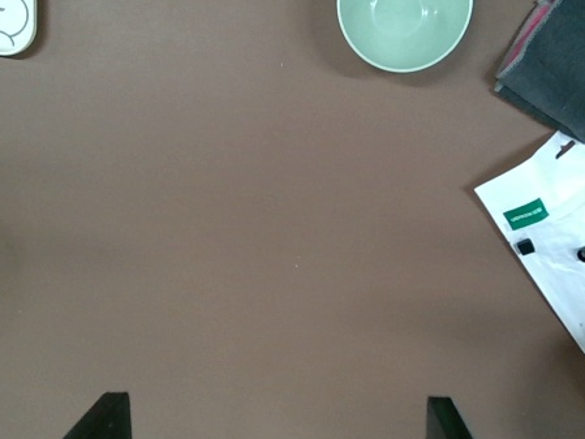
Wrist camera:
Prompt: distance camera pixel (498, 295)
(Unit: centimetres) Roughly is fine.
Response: 55

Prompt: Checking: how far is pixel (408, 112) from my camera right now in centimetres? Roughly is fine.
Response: 52

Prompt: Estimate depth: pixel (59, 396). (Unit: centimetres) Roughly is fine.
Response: 62

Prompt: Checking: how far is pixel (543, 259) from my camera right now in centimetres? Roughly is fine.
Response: 53

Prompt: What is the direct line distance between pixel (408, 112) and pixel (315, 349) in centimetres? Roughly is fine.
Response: 29

